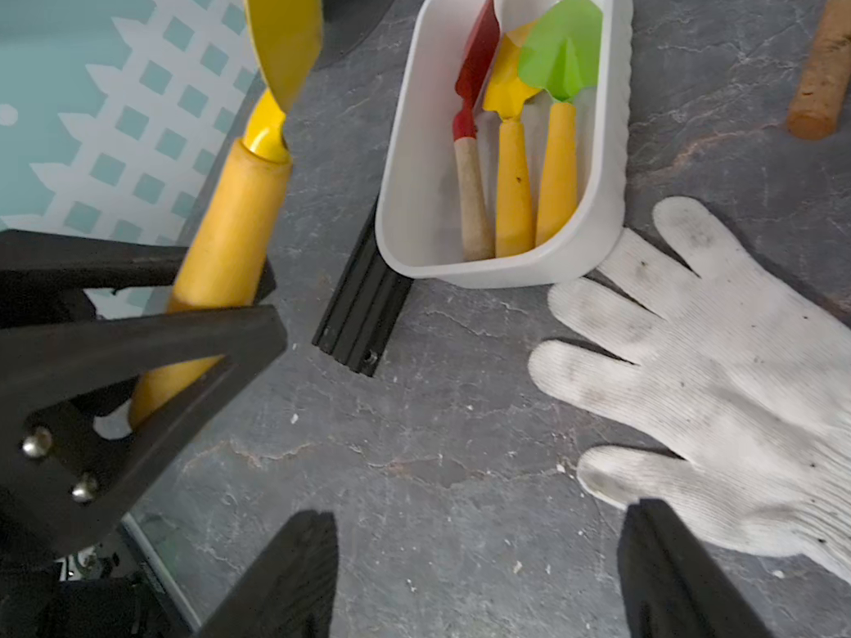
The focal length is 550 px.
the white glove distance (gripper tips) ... 21.1 centimetres.
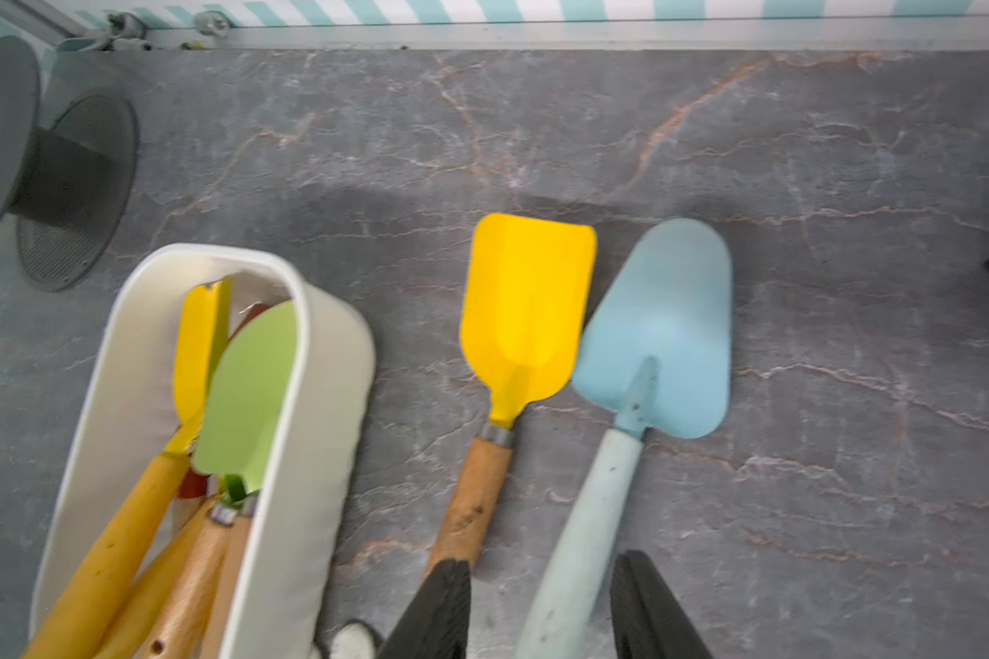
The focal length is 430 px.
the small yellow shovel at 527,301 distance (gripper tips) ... 14.9 centimetres.
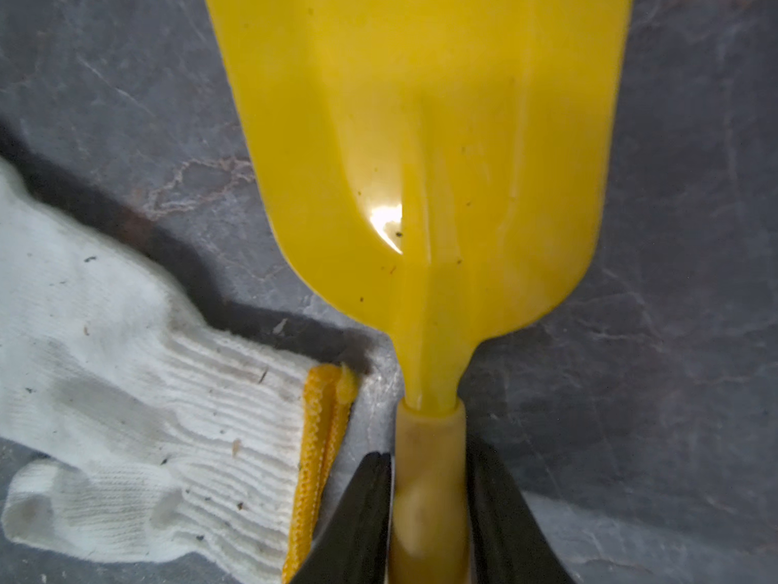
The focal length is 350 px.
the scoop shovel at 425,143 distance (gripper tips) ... 8.1 centimetres.
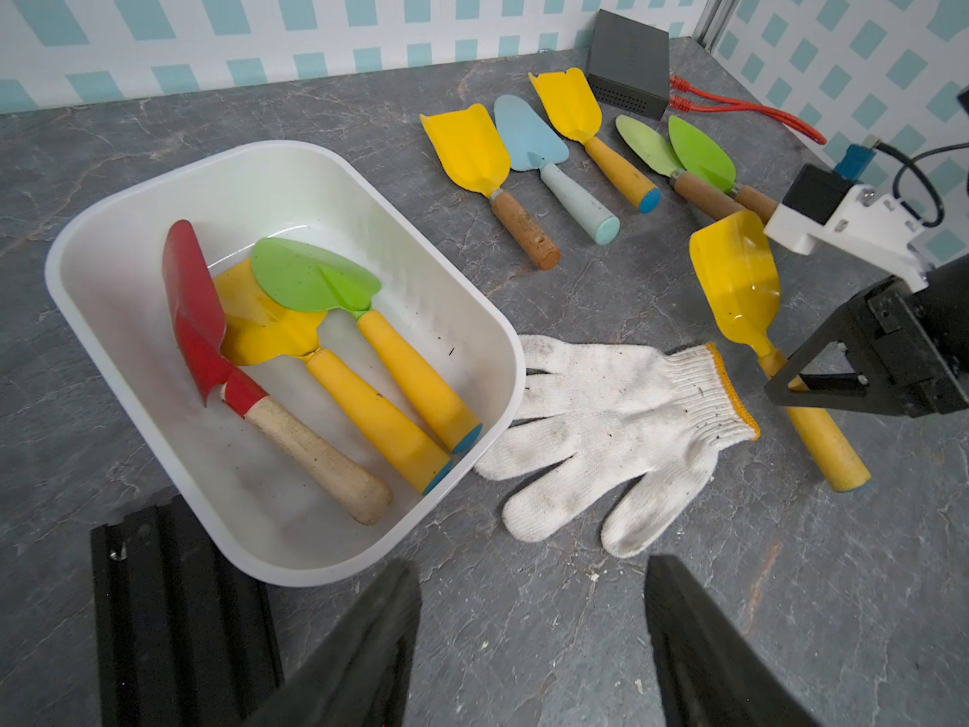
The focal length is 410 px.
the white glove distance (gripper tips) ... 19.7 centimetres.
